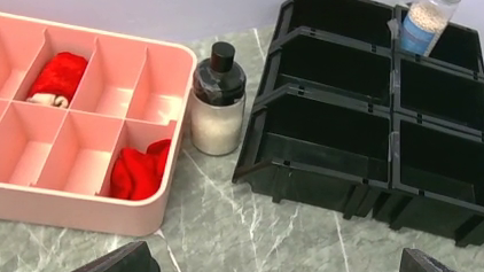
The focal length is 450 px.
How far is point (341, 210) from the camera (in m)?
0.56
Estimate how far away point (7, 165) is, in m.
0.48
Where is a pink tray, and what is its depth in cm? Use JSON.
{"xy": [12, 158], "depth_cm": 49.0}
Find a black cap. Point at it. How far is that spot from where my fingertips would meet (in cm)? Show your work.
Where the fingertips would meet: pixel (274, 256), depth ≈ 14.9 cm
Black cap: pixel (223, 51), depth ≈ 47.0 cm
Ahead = object depth - fingertip depth = 47.0 - 14.9 = 32.1 cm
Right of the fingertips ≈ -6.7 cm
Down from the fingertips ≈ -17.7 cm
Total distance = √(ahead² + right² + down²) = √(32.1² + (-6.7)² + (-17.7)²) = 37.3 cm
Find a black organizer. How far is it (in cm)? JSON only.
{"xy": [364, 127], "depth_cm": 57.3}
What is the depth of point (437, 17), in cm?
62.9
